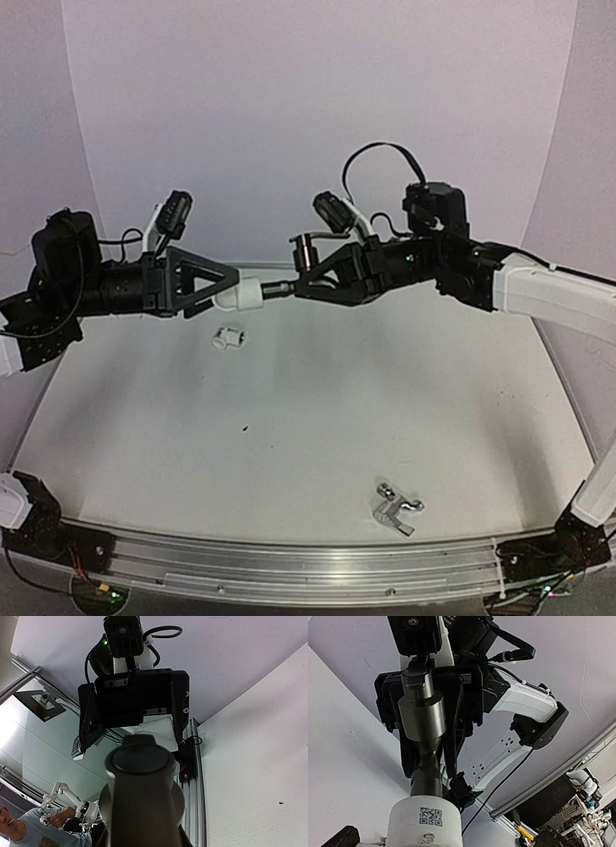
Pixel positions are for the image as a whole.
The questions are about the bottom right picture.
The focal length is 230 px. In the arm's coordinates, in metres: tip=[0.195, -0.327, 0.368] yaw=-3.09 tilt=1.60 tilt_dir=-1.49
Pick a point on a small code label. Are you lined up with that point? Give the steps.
Small code label: at (429, 817)
Where the gripper would land if lowered straight down: (447, 840)
Offset right in the picture ≈ -0.010 m
Offset up in the picture ≈ 0.009 m
Picture right, in the arm's axes = (cos(yaw), sin(yaw)) = (cos(-3.09), sin(-3.09)) = (-0.999, -0.052)
Picture up, in the arm's axes = (-sin(yaw), cos(yaw)) = (0.052, -0.999)
Move = offset right · picture right + offset up · picture up = -0.010 · (-0.999, -0.052) + 0.009 · (0.052, -0.999) = (0.010, -0.008) m
Goal = tip + move = (0.195, -0.327) + (0.010, -0.008) = (0.205, -0.335) m
Distance to move = √(0.010² + (-0.008)²) = 0.013 m
Lined up (within 0.02 m)? 0.013 < 0.02, so yes
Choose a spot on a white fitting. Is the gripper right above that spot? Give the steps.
White fitting: at (417, 844)
Where the gripper would land if lowered straight down: (447, 840)
Offset right in the picture ≈ -0.011 m
Offset up in the picture ≈ -0.006 m
Picture right, in the arm's axes = (cos(yaw), sin(yaw)) = (cos(-3.09), sin(-3.09)) = (-0.999, -0.052)
Picture up, in the arm's axes = (-sin(yaw), cos(yaw)) = (0.052, -0.999)
Move = offset right · picture right + offset up · picture up = -0.011 · (-0.999, -0.052) + (-0.006) · (0.052, -0.999) = (0.011, 0.007) m
Goal = tip + move = (0.195, -0.327) + (0.011, 0.007) = (0.206, -0.320) m
Distance to move = √(0.011² + 0.007²) = 0.013 m
Lined up (within 0.02 m)? 0.013 < 0.02, so yes
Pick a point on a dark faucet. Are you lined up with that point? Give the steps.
Dark faucet: at (424, 718)
Where the gripper would land if lowered straight down: (447, 840)
Offset right in the picture ≈ -0.033 m
Offset up in the picture ≈ 0.064 m
Picture right, in the arm's axes = (cos(yaw), sin(yaw)) = (cos(-3.09), sin(-3.09)) = (-0.999, -0.052)
Picture up, in the arm's axes = (-sin(yaw), cos(yaw)) = (0.052, -0.999)
Move = offset right · picture right + offset up · picture up = -0.033 · (-0.999, -0.052) + 0.064 · (0.052, -0.999) = (0.036, -0.062) m
Goal = tip + move = (0.195, -0.327) + (0.036, -0.062) = (0.231, -0.389) m
Distance to move = √(0.036² + (-0.062)²) = 0.072 m
Lined up (within 0.02 m)? 0.072 ≥ 0.02, so no
